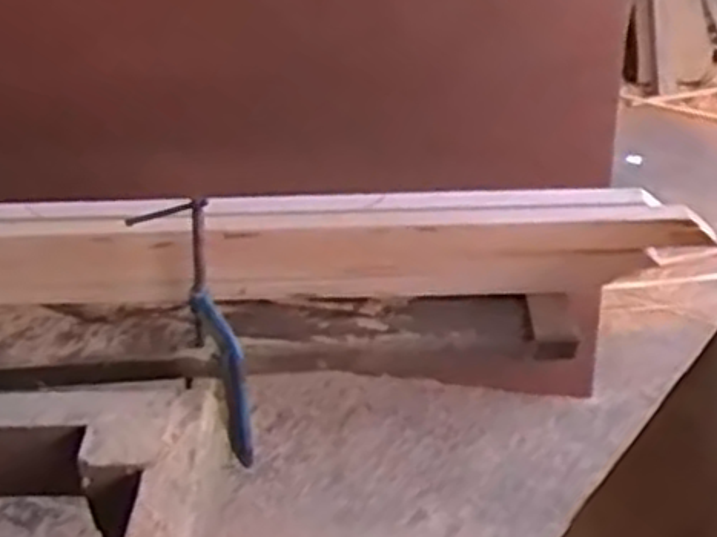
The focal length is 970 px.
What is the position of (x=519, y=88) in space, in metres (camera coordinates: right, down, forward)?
(0.359, -0.408, 2.176)

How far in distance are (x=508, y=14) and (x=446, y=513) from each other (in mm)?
1084

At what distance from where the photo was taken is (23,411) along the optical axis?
1.108m

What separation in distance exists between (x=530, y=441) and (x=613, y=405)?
213mm

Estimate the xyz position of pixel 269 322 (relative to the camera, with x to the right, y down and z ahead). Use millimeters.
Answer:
(-115, 67, 1251)

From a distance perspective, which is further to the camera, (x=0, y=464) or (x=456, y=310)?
(x=456, y=310)

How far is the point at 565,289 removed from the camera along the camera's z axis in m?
1.262

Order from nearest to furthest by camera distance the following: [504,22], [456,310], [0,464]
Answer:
[0,464] → [456,310] → [504,22]

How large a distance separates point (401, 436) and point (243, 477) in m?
0.340

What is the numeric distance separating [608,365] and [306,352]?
3.827ft

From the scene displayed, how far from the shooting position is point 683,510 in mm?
1135

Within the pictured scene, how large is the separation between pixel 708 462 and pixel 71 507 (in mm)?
1258

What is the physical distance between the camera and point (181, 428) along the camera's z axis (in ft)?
3.530

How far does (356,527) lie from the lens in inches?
74.06

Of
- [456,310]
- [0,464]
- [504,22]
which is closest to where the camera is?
[0,464]

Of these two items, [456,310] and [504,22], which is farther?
[504,22]

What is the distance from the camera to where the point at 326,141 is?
2.285m

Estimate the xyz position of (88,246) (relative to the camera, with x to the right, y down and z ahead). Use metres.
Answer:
(-0.342, -0.030, 1.220)

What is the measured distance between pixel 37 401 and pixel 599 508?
70.9 centimetres

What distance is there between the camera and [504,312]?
1.236 metres

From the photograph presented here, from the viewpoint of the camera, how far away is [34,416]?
43.47 inches

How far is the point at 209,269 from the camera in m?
1.197
